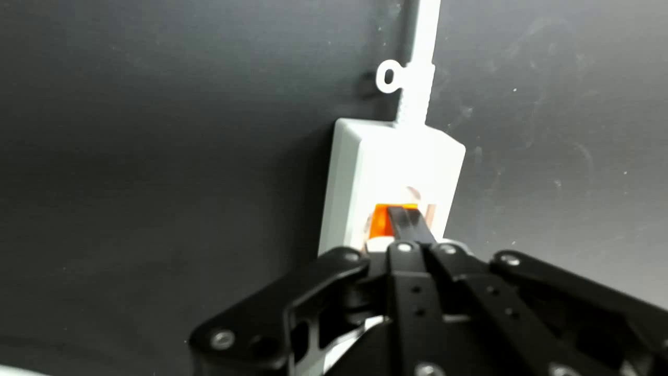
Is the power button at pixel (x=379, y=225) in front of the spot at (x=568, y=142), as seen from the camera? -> Yes
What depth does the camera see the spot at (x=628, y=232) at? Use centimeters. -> Estimated at 27.9 centimeters.
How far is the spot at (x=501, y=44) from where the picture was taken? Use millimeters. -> The depth is 195 millimeters.
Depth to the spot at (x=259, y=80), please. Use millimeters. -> 171 millimeters from the camera.
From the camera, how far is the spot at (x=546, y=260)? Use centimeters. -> Looks like 26.8 centimeters.
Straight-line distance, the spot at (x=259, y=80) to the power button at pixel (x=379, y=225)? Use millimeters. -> I get 84 millimeters.
